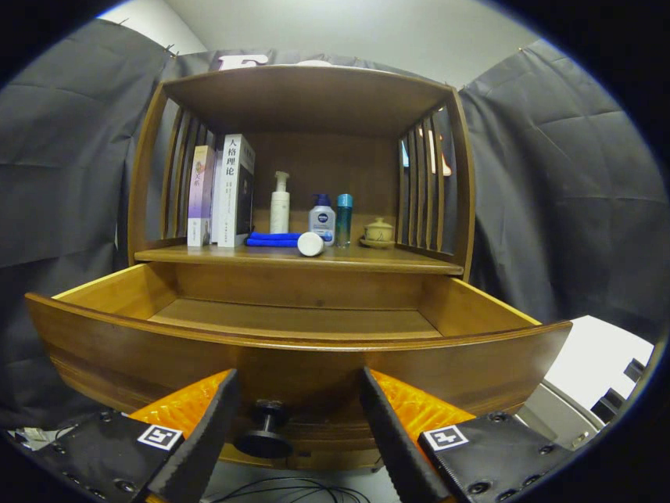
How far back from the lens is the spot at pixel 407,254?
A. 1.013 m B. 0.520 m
B. 0.520 m

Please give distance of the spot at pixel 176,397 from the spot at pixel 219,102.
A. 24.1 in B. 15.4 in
A. 24.1 in

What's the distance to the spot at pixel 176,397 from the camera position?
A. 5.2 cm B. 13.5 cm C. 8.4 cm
C. 8.4 cm

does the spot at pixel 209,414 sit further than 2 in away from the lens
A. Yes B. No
A. Yes

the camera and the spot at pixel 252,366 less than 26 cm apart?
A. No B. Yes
B. Yes

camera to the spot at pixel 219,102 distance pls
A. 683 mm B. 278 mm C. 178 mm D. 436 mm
D. 436 mm

